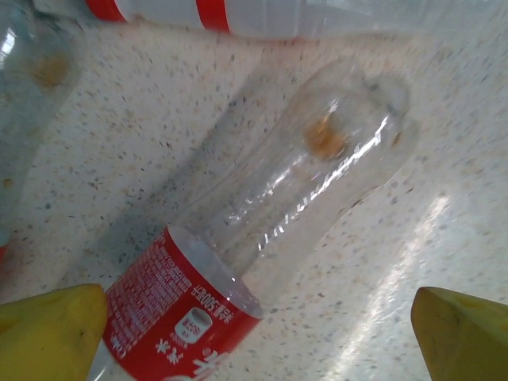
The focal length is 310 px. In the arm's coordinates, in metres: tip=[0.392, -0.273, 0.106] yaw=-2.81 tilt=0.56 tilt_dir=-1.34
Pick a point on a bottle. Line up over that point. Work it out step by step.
Bottle: pixel (217, 269)
Spot straight below the gripper: (249, 261)
Error right in the picture ≈ -0.015 m
Error up in the picture ≈ 0.004 m
Picture right, in the arm's axes = (cos(yaw), sin(yaw)) = (cos(-2.81), sin(-2.81)) = (-0.946, -0.326)
Picture up, in the arm's axes = (-sin(yaw), cos(yaw)) = (0.326, -0.946)
Move = error right * picture right + error up * picture up = -0.015 * (-0.946, -0.326) + 0.004 * (0.326, -0.946) = (0.015, 0.001) m
New position = tip + move = (0.392, -0.273) + (0.015, 0.001) = (0.407, -0.272) m
Length of the move = sqrt(0.015^2 + 0.001^2) = 0.015 m
Already lined up (within 0.02 m)? 0.015 < 0.02, so yes
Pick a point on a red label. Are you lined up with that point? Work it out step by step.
Red label: pixel (173, 329)
Spot straight below the gripper: (249, 261)
Error right in the picture ≈ -0.030 m
Error up in the picture ≈ -0.016 m
Picture right, in the arm's axes = (cos(yaw), sin(yaw)) = (cos(-2.81), sin(-2.81)) = (-0.946, -0.326)
Picture up, in the arm's axes = (-sin(yaw), cos(yaw)) = (0.326, -0.946)
Move = error right * picture right + error up * picture up = -0.030 * (-0.946, -0.326) + (-0.016) * (0.326, -0.946) = (0.023, 0.025) m
New position = tip + move = (0.392, -0.273) + (0.023, 0.025) = (0.415, -0.248) m
Length of the move = sqrt(0.023^2 + 0.025^2) = 0.034 m
Lined up (within 0.02 m)? 0.034 >= 0.02, so no
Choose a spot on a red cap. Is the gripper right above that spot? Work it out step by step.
Red cap: pixel (108, 15)
Spot straight below the gripper: (249, 261)
Error right in the picture ≈ -0.079 m
Error up in the picture ≈ 0.135 m
Picture right, in the arm's axes = (cos(yaw), sin(yaw)) = (cos(-2.81), sin(-2.81)) = (-0.946, -0.326)
Picture up, in the arm's axes = (-sin(yaw), cos(yaw)) = (0.326, -0.946)
Move = error right * picture right + error up * picture up = -0.079 * (-0.946, -0.326) + 0.135 * (0.326, -0.946) = (0.119, -0.102) m
New position = tip + move = (0.392, -0.273) + (0.119, -0.102) = (0.511, -0.375) m
Length of the move = sqrt(0.119^2 + (-0.102)^2) = 0.157 m
Lined up (within 0.02 m)? 0.157 >= 0.02, so no
